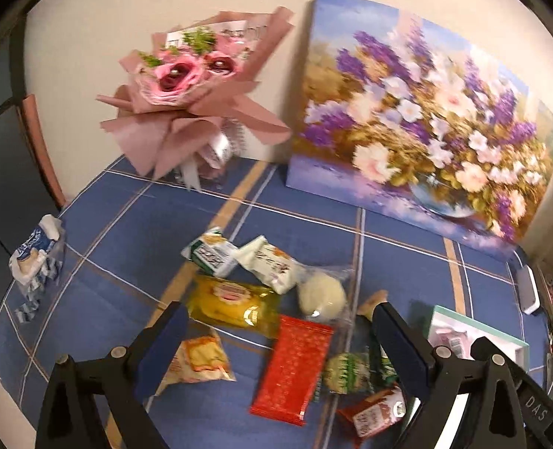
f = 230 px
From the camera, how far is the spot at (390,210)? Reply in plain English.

Relative to the camera, the spot at (390,210) sits at a depth of 402 millimetres.

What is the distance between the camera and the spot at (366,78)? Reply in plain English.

The range from the camera to the spot at (366,78) is 293 millimetres.

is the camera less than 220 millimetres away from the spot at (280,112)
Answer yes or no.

No.

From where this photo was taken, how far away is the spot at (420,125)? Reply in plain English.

The z-distance from the camera to the spot at (420,125) is 302 millimetres.

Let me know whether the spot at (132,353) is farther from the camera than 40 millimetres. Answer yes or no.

Yes.

